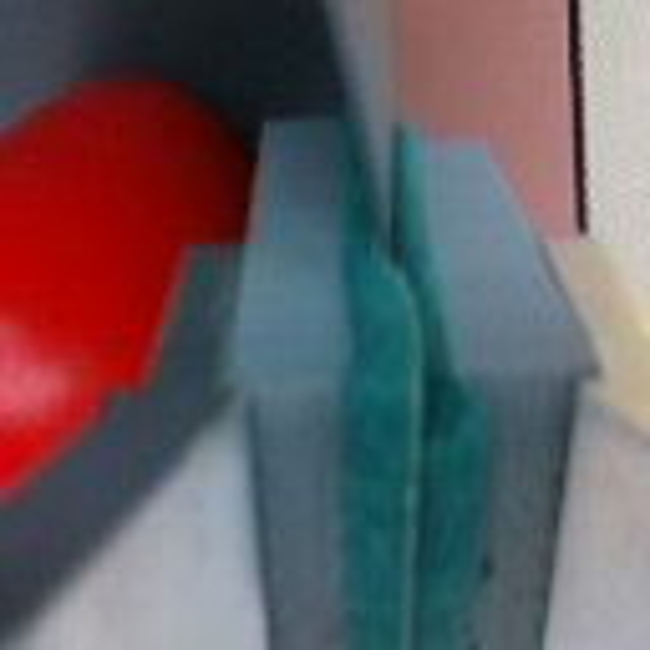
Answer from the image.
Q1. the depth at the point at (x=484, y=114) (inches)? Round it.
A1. 8 in

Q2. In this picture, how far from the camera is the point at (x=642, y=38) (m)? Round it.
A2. 0.22 m

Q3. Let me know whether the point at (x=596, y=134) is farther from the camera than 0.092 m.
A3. yes

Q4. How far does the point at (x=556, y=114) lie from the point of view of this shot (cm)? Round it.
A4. 22 cm

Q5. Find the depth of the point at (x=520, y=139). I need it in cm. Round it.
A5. 22 cm

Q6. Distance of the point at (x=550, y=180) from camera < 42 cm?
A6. yes

